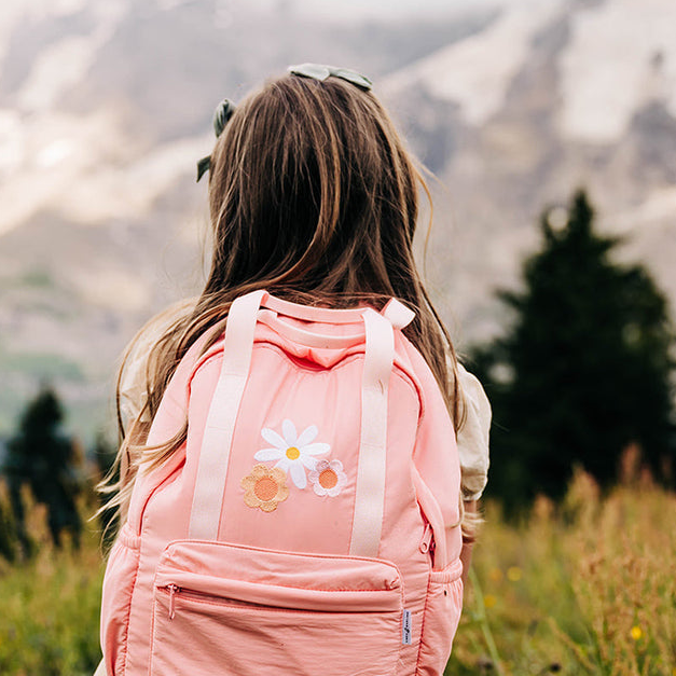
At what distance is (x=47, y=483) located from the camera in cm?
1945

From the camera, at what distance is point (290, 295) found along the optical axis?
5.09 ft

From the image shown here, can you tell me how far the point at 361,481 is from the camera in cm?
124

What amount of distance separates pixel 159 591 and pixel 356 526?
31 centimetres

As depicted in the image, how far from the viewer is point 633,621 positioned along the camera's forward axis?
6.68ft

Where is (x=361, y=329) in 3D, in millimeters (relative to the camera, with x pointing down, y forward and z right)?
(-15, 1409, 41)

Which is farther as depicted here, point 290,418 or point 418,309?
point 418,309

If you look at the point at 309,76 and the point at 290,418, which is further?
the point at 309,76

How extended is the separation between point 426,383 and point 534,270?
25.2 meters

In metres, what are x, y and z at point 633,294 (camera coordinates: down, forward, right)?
(-1.54, 29.74, 10.63)

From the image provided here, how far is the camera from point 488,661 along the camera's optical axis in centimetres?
259

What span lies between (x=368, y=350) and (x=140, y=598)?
53 centimetres

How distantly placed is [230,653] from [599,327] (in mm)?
25335

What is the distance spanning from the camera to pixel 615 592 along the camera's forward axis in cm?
223

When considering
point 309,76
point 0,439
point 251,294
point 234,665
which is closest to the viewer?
point 234,665

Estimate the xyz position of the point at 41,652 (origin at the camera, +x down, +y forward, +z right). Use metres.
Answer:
(1.43, 3.60, -1.35)

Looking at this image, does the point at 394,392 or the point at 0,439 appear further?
the point at 0,439

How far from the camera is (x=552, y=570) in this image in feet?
15.9

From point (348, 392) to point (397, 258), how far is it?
0.48 meters

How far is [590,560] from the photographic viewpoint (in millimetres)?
1972

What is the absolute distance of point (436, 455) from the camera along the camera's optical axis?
4.43 ft

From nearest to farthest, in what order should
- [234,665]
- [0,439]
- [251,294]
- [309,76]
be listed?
[234,665]
[251,294]
[309,76]
[0,439]

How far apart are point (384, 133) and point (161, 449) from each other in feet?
2.66
